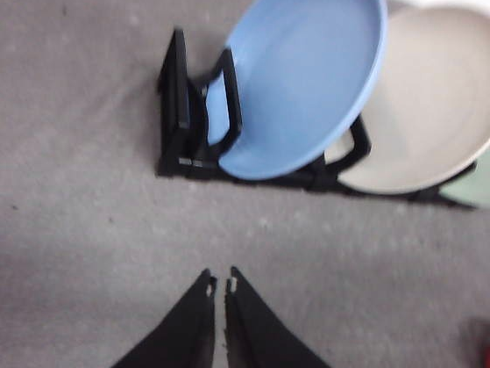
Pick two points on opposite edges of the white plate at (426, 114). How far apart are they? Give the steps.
Actual size ≈ 18.7 cm
Edges: (404, 192), (462, 8)
Size in the image = sqrt((462 - 404)^2 + (192 - 8)^2) = 193 px
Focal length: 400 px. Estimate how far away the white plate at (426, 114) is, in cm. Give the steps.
Distance = focal length * actual size / size in the image = 400 * 18.7 / 193 = 38.8 cm
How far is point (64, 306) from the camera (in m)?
0.293
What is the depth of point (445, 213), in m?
0.495
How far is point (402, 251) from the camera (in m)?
0.437
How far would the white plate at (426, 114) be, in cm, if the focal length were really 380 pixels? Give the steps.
Distance = focal length * actual size / size in the image = 380 * 18.7 / 193 = 36.8 cm
